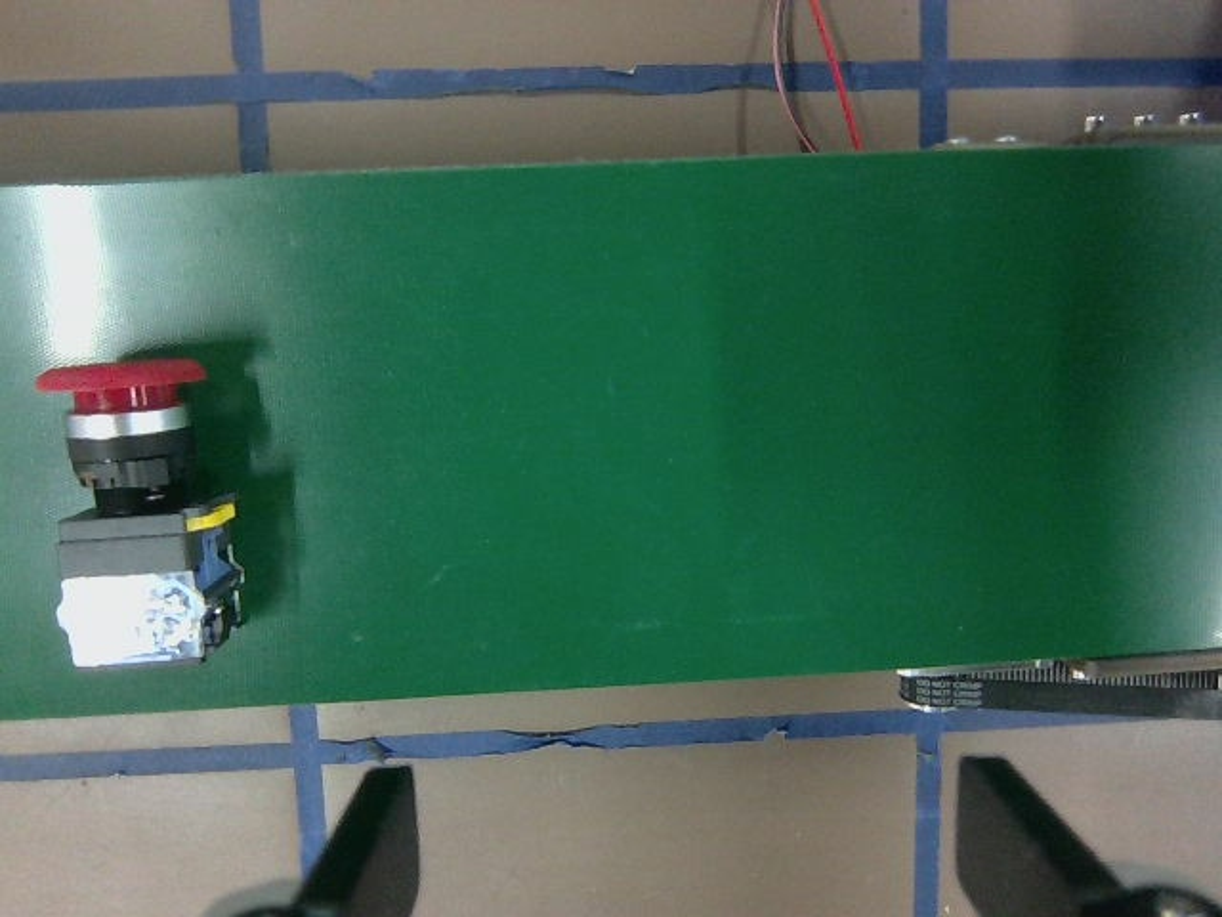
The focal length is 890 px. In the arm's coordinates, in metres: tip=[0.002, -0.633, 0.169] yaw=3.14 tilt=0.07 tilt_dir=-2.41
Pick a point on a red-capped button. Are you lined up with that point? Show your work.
Red-capped button: pixel (142, 383)
Going straight down, the gripper lands at: (639, 634)
Offset right in the picture ≈ -0.131 m
Offset up in the picture ≈ 0.077 m
Picture right, in the arm's axes = (cos(yaw), sin(yaw)) = (cos(3.14), sin(3.14)) = (-1.000, 0.002)
Picture up, in the arm's axes = (-sin(yaw), cos(yaw)) = (-0.002, -1.000)
Move = offset right × picture right + offset up × picture up = -0.131 × (-1.000, 0.002) + 0.077 × (-0.002, -1.000) = (0.131, -0.077) m
Target = tip + move = (0.002, -0.633) + (0.131, -0.077) = (0.133, -0.710) m
Distance to move = √(0.131² + (-0.077)²) = 0.152 m
Lined up (within 0.02 m)? 0.152 ≥ 0.02, so no
